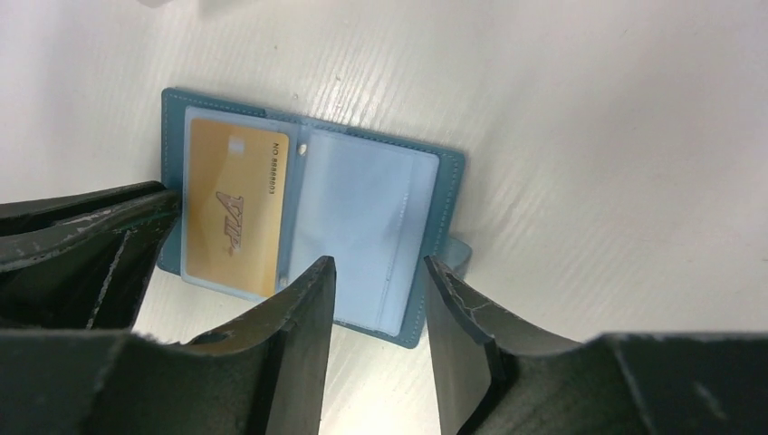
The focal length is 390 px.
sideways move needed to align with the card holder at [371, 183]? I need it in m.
0.003 m to the left.
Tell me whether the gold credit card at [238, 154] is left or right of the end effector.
Left.
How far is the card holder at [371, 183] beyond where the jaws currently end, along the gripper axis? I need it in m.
0.050 m.
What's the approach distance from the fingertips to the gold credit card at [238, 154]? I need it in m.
0.064 m.
